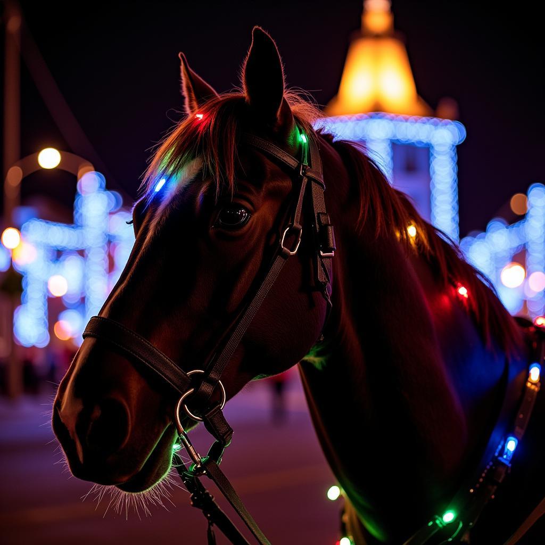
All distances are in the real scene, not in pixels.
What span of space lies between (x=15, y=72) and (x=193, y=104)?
683 inches

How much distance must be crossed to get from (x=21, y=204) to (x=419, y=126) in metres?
33.3

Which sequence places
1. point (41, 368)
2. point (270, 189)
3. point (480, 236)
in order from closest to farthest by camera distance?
point (270, 189), point (41, 368), point (480, 236)

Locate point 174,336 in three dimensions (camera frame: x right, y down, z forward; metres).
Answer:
(-0.25, 0.16, 1.59)

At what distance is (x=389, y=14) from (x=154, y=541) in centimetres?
3736

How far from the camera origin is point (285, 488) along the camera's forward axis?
7.98 m

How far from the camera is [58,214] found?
172ft

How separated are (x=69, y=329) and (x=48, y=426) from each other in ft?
76.5

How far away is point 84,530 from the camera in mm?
6520

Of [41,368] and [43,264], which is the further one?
[43,264]

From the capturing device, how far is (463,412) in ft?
6.53

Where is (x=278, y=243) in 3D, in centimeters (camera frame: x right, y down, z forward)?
(2, -8, 171)

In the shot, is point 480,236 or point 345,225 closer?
point 345,225

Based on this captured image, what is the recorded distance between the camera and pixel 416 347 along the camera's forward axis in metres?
1.93

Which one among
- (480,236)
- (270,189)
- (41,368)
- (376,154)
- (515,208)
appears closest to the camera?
(270,189)

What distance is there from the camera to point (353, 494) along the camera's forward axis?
2.05 metres

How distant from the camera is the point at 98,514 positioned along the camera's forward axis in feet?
23.8

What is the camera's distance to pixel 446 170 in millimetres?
31531

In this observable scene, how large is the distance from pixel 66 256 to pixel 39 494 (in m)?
29.6

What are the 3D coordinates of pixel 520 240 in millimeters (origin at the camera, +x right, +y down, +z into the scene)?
(13332, -1733, 33062)

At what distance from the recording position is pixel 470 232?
2132 inches

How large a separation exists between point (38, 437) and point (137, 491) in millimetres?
12870
